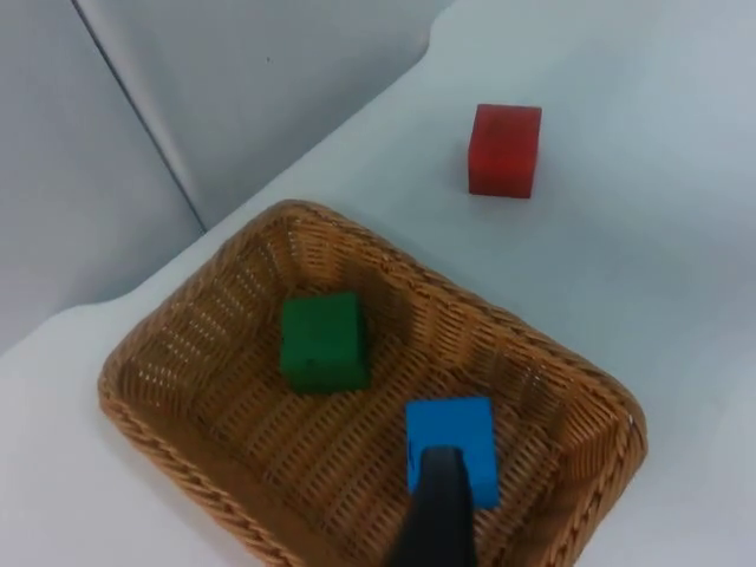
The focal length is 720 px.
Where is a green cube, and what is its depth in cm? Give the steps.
Pixel: (321, 343)
Edge pixels: (317, 295), (327, 394)
Size in the image = √((327 − 317)² + (394 − 295)²) = 100 px
Actual size ≈ 6.7 cm
Distance = focal length × actual size / size in the image = 720 × 6.7 / 100 = 48.2 cm
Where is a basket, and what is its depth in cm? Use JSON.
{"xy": [390, 264], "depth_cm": 47.3}
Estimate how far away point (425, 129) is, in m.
0.616
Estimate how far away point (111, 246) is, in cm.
56.4
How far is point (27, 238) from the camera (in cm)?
50.6
